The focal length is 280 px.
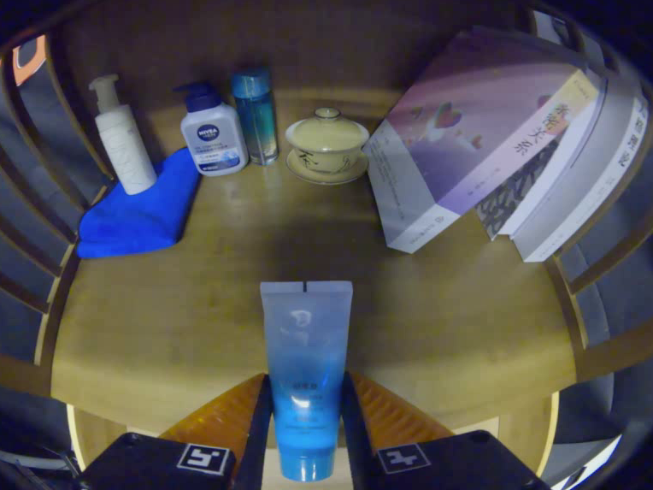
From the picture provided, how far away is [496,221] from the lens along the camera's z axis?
241 millimetres

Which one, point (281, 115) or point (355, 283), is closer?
point (355, 283)

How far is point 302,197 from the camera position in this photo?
0.903 feet

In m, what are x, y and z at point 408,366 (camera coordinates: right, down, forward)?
(0.061, 0.099, 0.174)

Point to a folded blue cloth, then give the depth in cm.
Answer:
(142,211), 23.3 cm

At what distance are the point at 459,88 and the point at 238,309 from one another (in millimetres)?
273

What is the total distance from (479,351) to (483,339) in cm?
1.3

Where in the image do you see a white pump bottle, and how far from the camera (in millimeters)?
(123, 138), 210 millimeters

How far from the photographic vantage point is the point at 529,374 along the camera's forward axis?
0.529 feet

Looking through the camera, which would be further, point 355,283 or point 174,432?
point 355,283

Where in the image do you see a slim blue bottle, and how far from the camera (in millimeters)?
(255, 116), 247 millimeters

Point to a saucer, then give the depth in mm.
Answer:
(328,179), 273 mm

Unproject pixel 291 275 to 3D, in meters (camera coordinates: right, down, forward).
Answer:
(-0.028, 0.028, 0.219)

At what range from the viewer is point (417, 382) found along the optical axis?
16.6 cm

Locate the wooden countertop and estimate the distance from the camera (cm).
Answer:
[166, 324], 18.7 cm

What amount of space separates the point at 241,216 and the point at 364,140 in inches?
5.77

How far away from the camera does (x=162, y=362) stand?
0.548 ft

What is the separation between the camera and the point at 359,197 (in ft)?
0.903

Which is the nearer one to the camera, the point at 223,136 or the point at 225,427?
the point at 225,427

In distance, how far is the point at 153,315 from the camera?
7.51 inches

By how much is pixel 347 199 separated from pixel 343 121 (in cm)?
9.3

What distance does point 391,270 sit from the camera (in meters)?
0.224

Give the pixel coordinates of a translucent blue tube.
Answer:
(306, 367)
